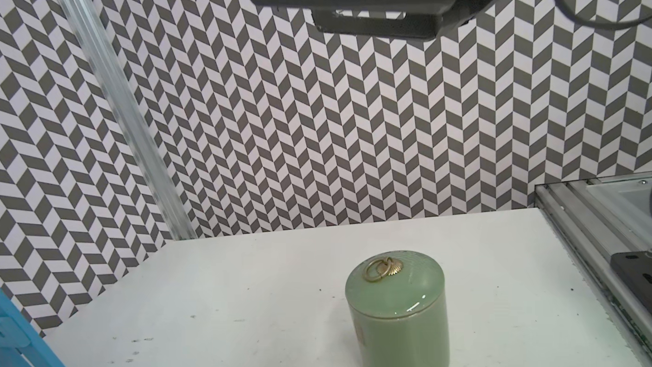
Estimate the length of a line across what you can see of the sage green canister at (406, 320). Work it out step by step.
True span ≈ 7.3 cm
Edge pixels: (353, 324), (447, 317)
Apparent span = √((447 - 353)² + (324 - 317)²) = 94 px
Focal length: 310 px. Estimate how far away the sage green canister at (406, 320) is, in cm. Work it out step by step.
Distance = focal length × true span / apparent span = 310 × 7.3 / 94 = 24.1 cm
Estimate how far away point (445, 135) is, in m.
0.522
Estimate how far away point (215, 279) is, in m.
0.473
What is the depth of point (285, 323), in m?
0.359
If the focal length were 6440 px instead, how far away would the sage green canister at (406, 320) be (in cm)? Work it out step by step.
Distance = focal length × true span / apparent span = 6440 × 7.3 / 94 = 500.1 cm
